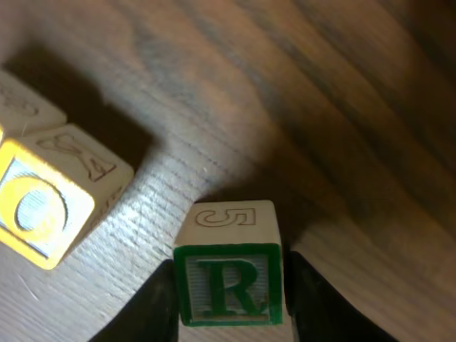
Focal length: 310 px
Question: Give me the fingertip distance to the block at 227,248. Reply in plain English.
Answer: From the end effector fingertips to the block at 227,248 it is 1.6 centimeters.

